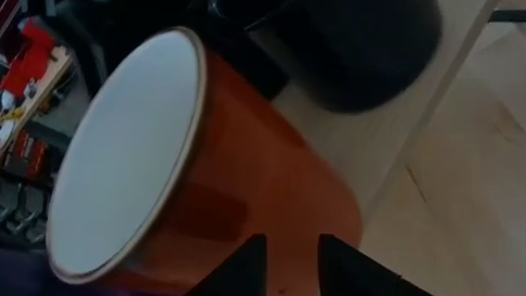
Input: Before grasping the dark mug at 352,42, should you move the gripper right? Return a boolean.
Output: true
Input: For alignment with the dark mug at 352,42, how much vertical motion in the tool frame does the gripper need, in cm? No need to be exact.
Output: up 7
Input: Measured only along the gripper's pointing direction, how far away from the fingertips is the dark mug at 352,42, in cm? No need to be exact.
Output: 9
